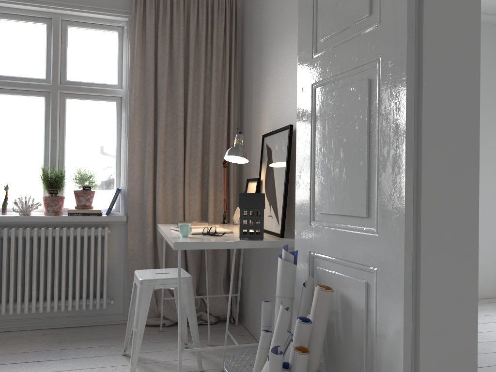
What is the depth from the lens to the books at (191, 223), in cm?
300.5
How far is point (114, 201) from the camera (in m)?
3.231
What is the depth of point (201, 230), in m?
2.587
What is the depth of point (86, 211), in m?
3.210
